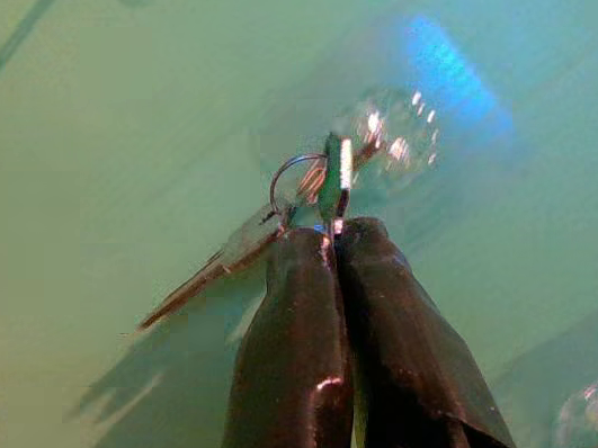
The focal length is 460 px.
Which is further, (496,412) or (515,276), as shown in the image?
(515,276)

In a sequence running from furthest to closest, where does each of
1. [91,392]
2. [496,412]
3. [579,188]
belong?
[91,392]
[579,188]
[496,412]

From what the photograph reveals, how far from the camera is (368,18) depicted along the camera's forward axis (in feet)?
0.425

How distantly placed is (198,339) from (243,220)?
4.0 cm

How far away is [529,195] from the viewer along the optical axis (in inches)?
4.78

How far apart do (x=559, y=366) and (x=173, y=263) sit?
112 mm

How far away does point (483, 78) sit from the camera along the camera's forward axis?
0.404 ft

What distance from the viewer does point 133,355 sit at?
14.8cm

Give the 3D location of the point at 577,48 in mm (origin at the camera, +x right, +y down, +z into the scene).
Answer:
(72, -45, 118)

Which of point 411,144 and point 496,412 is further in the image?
point 411,144

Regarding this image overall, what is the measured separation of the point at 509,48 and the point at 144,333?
136 mm

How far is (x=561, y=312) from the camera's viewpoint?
4.68 inches

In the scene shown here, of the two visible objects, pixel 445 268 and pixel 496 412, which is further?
pixel 445 268

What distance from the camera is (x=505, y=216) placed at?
0.402ft

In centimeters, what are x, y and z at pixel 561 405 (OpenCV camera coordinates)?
(6.8, 4.7, 11.8)

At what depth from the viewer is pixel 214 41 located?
14.2 centimetres

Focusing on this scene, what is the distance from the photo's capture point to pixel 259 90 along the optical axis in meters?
0.138

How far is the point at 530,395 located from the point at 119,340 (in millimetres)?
123

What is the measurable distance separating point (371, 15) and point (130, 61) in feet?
0.260

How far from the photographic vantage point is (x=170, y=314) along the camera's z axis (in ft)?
0.468

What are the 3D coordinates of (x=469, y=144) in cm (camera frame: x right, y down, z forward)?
(4.6, -2.1, 12.3)

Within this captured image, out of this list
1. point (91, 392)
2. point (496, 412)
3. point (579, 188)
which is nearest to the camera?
point (496, 412)
